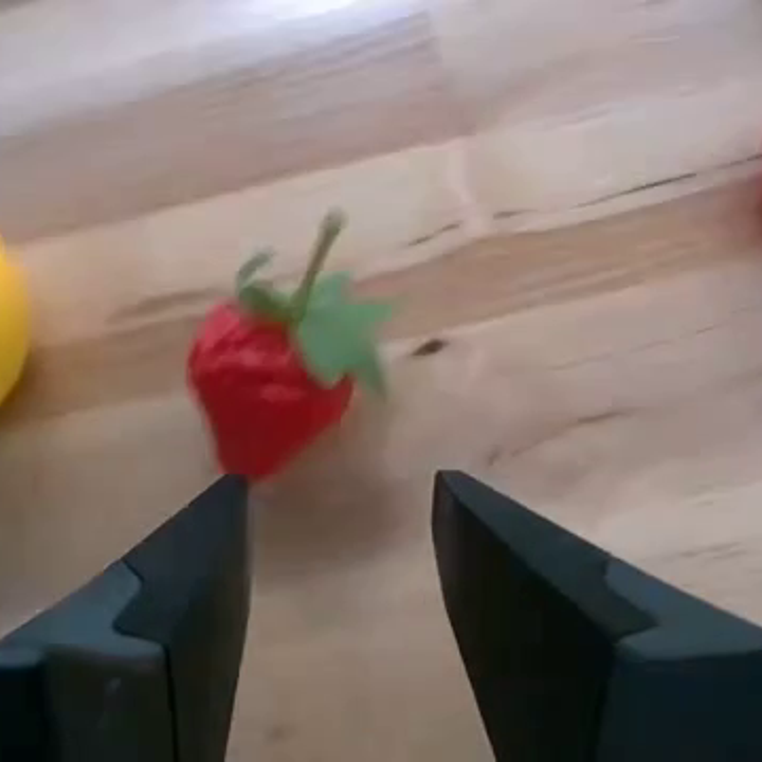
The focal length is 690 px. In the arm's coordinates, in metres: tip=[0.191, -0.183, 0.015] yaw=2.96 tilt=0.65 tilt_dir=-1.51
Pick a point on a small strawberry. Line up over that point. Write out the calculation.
Small strawberry: pixel (271, 382)
Going straight down, the gripper lands at: (367, 514)
Error right in the image: about -0.015 m
Error up in the image: about 0.023 m
Image right, in the arm's axes = (cos(yaw), sin(yaw)) = (cos(2.96), sin(2.96)) = (-0.984, 0.181)
Image up, in the arm's axes = (-sin(yaw), cos(yaw)) = (-0.181, -0.984)
Move = error right * image right + error up * image up = -0.015 * (-0.984, 0.181) + 0.023 * (-0.181, -0.984) = (0.011, -0.025) m
New position = tip + move = (0.191, -0.183) + (0.011, -0.025) = (0.202, -0.208) m
Length of the move = sqrt(0.011^2 + (-0.025)^2) = 0.027 m
Already lined up (within 0.02 m)? 0.027 >= 0.02, so no
